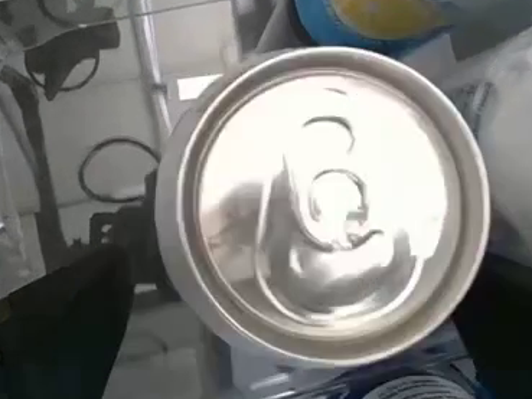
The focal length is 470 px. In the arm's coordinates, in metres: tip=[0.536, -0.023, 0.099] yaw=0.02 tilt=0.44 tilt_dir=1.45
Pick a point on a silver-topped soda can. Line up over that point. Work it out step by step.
Silver-topped soda can: at (323, 192)
Where the gripper would land: (287, 250)
Gap right in the picture ≈ 0.004 m
Gap up in the picture ≈ 0.014 m
Picture right, in the arm's axes = (cos(yaw), sin(yaw)) = (cos(0.02), sin(0.02)) = (1.000, 0.020)
Picture up, in the arm's axes = (-sin(yaw), cos(yaw)) = (-0.020, 1.000)
Move = gap right × picture right + gap up × picture up = 0.004 × (1.000, 0.020) + 0.014 × (-0.020, 1.000) = (0.004, 0.014) m
Goal = tip + move = (0.536, -0.023) + (0.004, 0.014) = (0.540, -0.009) m
Length of the move = √(0.004² + 0.014²) = 0.015 m
Lined up before the move (within 0.02 m)? 0.015 < 0.02, so yes
